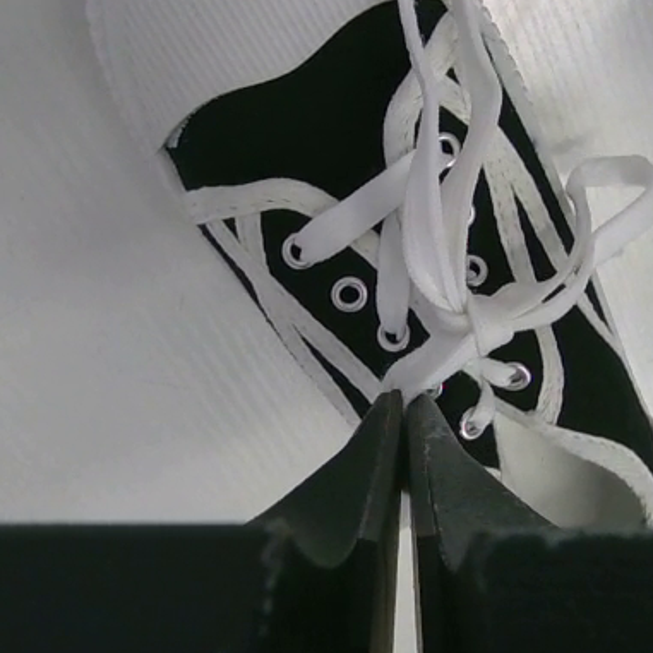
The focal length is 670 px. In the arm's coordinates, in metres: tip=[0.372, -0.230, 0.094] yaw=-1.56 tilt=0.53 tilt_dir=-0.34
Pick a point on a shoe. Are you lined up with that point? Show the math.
Shoe: at (299, 98)
Where the gripper would land: (392, 377)
Error right in the image ≈ -0.017 m
Error up in the image ≈ 0.064 m
Image right, in the arm's axes = (cos(yaw), sin(yaw)) = (cos(-1.56), sin(-1.56)) = (0.011, -1.000)
Image up, in the arm's axes = (-sin(yaw), cos(yaw)) = (1.000, 0.011)
Move = error right · image right + error up · image up = -0.017 · (0.011, -1.000) + 0.064 · (1.000, 0.011) = (0.064, 0.018) m
Goal = tip + move = (0.372, -0.230) + (0.064, 0.018) = (0.436, -0.212) m
Distance to move = √(0.064² + 0.018²) = 0.066 m
Lined up (within 0.02 m)? 0.066 ≥ 0.02, so no
